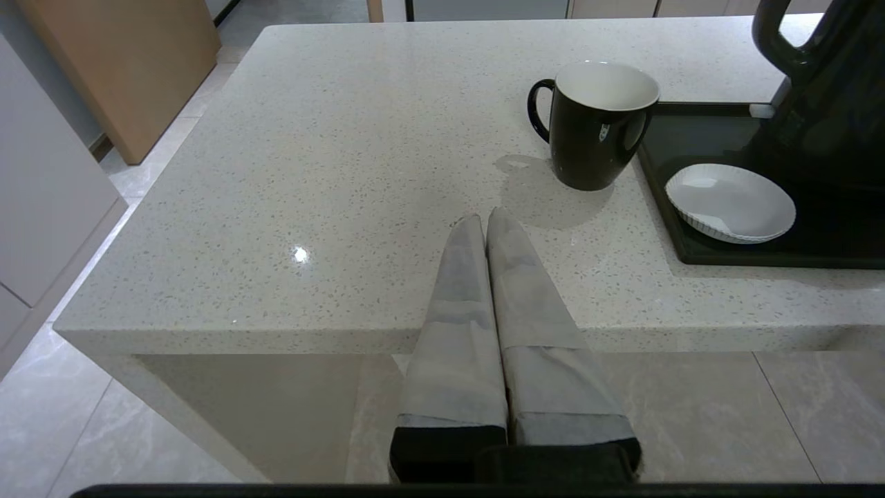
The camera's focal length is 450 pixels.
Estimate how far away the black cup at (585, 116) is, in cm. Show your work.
Real size ≈ 11.8 cm
Edges: (560, 181), (607, 62)
Apparent size = √((607 - 560)² + (181 - 62)²) = 128 px
Distance = focal length · real size / apparent size = 450 · 11.8 / 128 = 41.5 cm
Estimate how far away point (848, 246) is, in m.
0.385
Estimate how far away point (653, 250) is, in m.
0.392
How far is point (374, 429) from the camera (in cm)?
114.5
